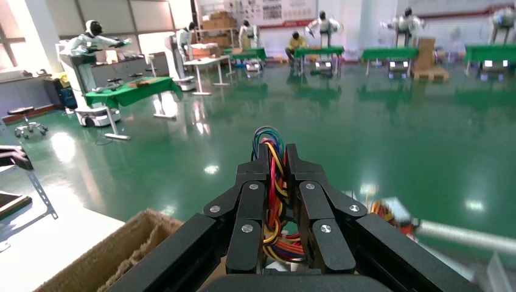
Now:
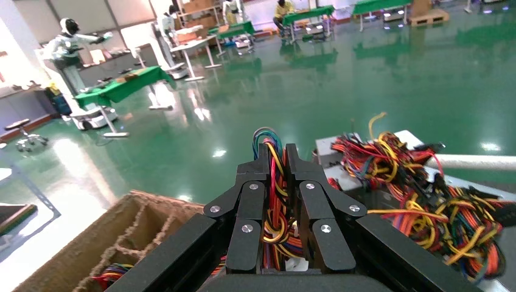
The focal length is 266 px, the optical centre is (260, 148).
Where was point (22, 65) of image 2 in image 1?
[37, 54]
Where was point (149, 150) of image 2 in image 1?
[148, 157]
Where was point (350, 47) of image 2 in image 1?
[354, 87]
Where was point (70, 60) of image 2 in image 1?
[87, 58]
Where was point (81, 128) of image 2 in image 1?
[83, 123]
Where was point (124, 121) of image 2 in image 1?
[126, 123]
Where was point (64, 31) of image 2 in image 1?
[88, 31]
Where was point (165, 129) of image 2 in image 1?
[165, 139]
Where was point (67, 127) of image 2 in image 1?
[68, 120]
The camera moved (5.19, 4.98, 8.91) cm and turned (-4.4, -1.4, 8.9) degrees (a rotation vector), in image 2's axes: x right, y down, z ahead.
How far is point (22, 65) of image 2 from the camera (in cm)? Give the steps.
Same point in image 1: (37, 54)
Lens distortion: small
Corrected for the turn = (37, 54) rotated by (4.4, 1.4, -8.9) degrees = (29, 69)
Shift in x = 29 − 22 = 7 px, too small to triangulate
Depth by eye ≈ 531.4 cm
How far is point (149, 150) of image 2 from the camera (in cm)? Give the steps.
Same point in image 1: (148, 157)
Lens distortion: small
Corrected for the turn = (148, 157) rotated by (4.4, 1.4, -8.9) degrees = (157, 153)
Shift in x = 157 − 149 = 8 px, too small to triangulate
Depth by eye ≈ 336.4 cm
